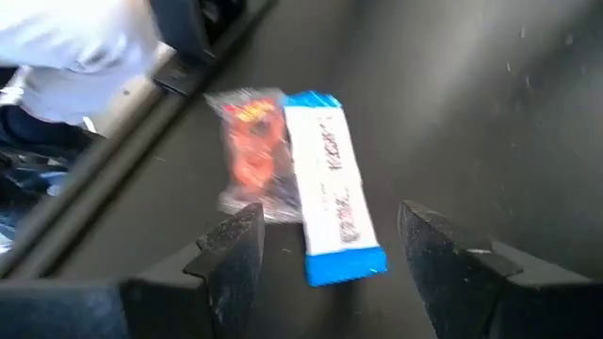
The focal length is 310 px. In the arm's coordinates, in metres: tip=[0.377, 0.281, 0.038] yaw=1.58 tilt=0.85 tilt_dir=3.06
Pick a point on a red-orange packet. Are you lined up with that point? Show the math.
Red-orange packet: at (252, 154)
Going straight down, the gripper lands at: (317, 240)
Gap right in the image ≈ -0.032 m
Gap up in the image ≈ 0.041 m
Image right, in the arm's axes = (cos(yaw), sin(yaw)) = (cos(1.58), sin(1.58)) = (-0.009, 1.000)
Image up, in the arm's axes = (-sin(yaw), cos(yaw)) = (-1.000, -0.009)
Move = gap right × image right + gap up × image up = -0.032 × (-0.009, 1.000) + 0.041 × (-1.000, -0.009) = (-0.041, -0.032) m
Goal = tip + move = (0.377, 0.281) + (-0.041, -0.032) = (0.336, 0.249) m
Length of the move = √((-0.041)² + (-0.032)²) = 0.052 m
Lined up (within 0.02 m)? 0.052 ≥ 0.02, so no
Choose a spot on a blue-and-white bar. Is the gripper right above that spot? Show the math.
Blue-and-white bar: at (335, 203)
Going straight down, the gripper lands at: (317, 240)
Gap right in the image ≈ 0.009 m
Gap up in the image ≈ 0.017 m
Image right, in the arm's axes = (cos(yaw), sin(yaw)) = (cos(1.58), sin(1.58)) = (-0.009, 1.000)
Image up, in the arm's axes = (-sin(yaw), cos(yaw)) = (-1.000, -0.009)
Move = gap right × image right + gap up × image up = 0.009 × (-0.009, 1.000) + 0.017 × (-1.000, -0.009) = (-0.017, 0.009) m
Goal = tip + move = (0.377, 0.281) + (-0.017, 0.009) = (0.360, 0.290) m
Length of the move = √((-0.017)² + 0.009²) = 0.019 m
Lined up (within 0.02 m)? 0.019 < 0.02, so yes
